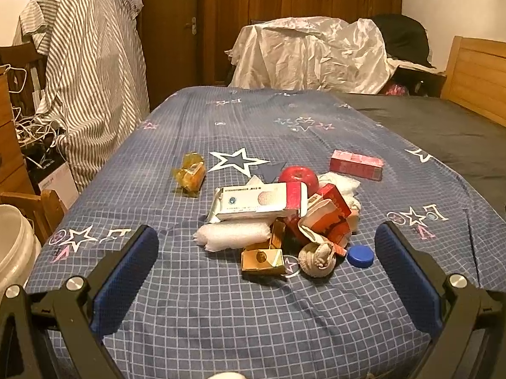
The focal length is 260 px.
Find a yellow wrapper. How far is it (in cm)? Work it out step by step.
Location: (191, 174)
Opposite edges: (173, 168), (204, 179)
Span in pixels = sqrt((204 - 173)**2 + (179 - 168)**2) = 33 px
Physical span ~ 6.5 cm
Depth = focal length * physical span / span in pixels = 260 * 6.5 / 33 = 51.2 cm
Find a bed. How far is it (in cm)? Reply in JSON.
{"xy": [265, 333], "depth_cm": 23.7}
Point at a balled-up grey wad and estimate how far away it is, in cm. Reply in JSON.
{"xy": [318, 259], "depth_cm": 29.5}
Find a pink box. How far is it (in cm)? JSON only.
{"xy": [357, 165], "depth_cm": 58.8}
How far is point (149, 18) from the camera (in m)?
2.225
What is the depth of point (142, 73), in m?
2.091
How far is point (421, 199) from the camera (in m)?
0.497
